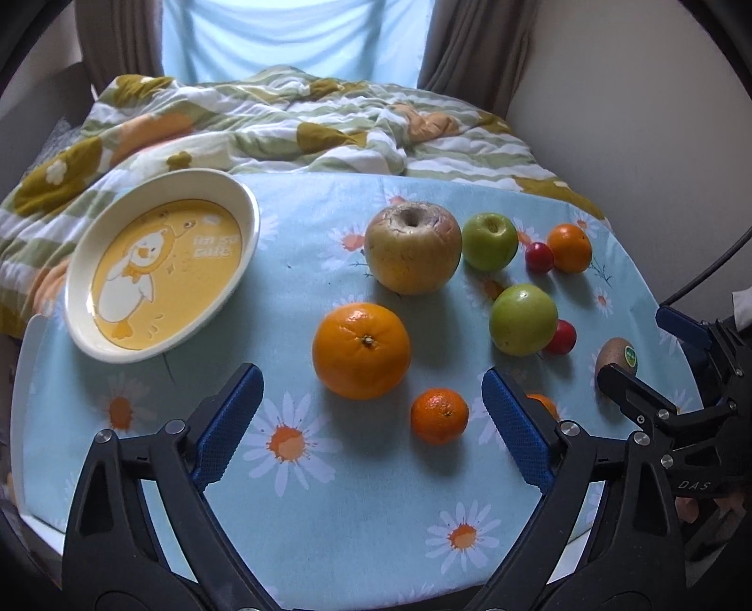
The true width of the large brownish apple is 67 mm.
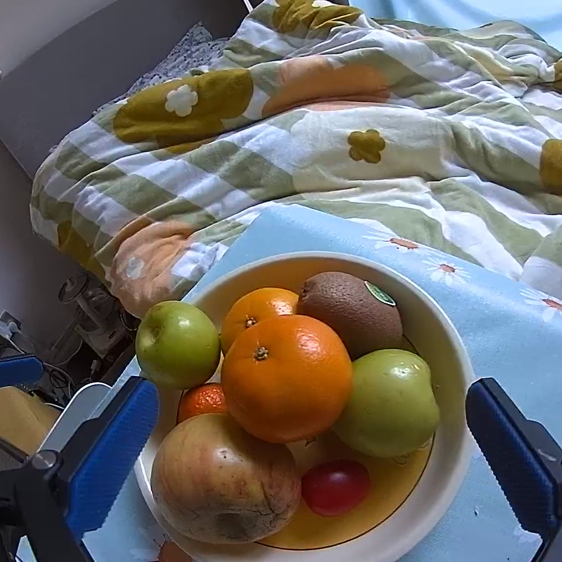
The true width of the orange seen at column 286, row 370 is 55 mm.
